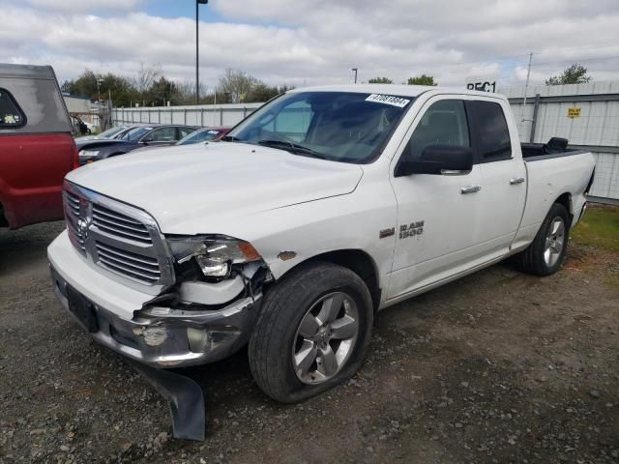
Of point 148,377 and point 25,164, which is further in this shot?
point 25,164

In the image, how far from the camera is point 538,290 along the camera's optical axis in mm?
5051

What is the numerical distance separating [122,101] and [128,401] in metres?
69.6

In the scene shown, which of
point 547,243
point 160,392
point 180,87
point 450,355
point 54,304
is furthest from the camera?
point 180,87

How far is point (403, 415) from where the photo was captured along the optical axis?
286cm

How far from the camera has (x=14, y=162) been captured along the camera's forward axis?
4.80 metres

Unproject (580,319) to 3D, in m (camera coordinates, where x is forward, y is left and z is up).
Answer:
(4.38, -2.43, -0.78)

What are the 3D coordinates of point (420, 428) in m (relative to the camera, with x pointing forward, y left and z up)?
(2.75, -0.62, -1.11)

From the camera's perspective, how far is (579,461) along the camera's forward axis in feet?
8.32

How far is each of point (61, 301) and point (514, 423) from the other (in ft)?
9.31

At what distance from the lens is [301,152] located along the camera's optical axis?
133 inches

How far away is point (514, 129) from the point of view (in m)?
4.43

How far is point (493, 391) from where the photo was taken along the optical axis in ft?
10.3

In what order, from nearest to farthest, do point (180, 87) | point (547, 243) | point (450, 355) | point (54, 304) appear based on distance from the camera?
point (450, 355) → point (54, 304) → point (547, 243) → point (180, 87)

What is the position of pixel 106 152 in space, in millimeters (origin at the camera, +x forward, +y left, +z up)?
(10516, 4356, 1715)

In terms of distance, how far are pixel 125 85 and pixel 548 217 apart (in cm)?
7410

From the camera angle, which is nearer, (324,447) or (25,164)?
(324,447)

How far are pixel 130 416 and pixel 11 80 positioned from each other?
4.01m

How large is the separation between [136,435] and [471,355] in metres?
2.34

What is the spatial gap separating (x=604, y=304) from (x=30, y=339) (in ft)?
16.6

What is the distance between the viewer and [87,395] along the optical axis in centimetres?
294

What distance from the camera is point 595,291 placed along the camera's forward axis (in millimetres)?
5109

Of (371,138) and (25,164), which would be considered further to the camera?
(25,164)
